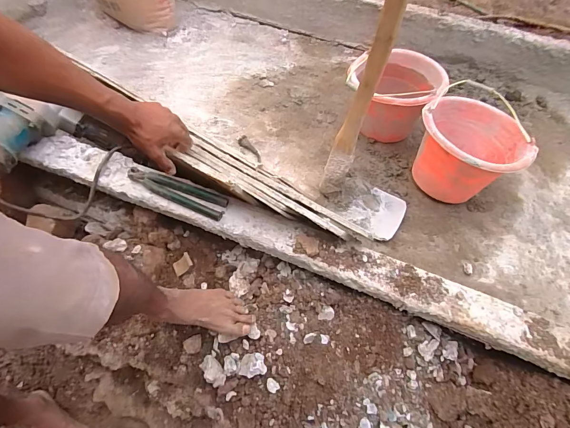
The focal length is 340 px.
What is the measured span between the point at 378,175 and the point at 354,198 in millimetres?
136

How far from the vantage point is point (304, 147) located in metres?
1.081

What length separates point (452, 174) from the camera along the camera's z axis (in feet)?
2.859

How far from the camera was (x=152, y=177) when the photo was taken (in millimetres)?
704

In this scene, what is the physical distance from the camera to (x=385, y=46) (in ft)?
2.009

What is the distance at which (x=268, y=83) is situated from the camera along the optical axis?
1257 millimetres

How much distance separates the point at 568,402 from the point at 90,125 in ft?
3.674

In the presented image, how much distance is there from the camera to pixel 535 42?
3.927 feet

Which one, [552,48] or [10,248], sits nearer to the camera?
[10,248]

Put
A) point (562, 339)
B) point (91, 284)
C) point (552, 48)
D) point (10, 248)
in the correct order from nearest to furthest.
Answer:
1. point (10, 248)
2. point (91, 284)
3. point (562, 339)
4. point (552, 48)

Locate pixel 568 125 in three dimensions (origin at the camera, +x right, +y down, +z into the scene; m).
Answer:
(1.030, -0.322, 1.217)

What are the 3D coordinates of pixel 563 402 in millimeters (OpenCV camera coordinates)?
(489, 332, 590)

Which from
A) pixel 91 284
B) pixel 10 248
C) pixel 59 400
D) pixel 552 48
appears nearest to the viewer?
pixel 10 248

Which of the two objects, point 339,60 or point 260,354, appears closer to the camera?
point 260,354

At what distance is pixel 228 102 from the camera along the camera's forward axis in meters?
1.191

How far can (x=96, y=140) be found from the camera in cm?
83.2

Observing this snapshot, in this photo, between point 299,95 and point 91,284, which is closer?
point 91,284

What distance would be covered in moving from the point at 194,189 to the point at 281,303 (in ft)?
0.976

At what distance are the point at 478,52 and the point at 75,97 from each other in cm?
136.1

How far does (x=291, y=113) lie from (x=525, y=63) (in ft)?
2.915

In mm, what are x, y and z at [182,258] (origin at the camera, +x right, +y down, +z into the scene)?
(-232, 101, 764)

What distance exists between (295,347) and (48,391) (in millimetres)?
771

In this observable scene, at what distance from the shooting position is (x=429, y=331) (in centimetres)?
65.1
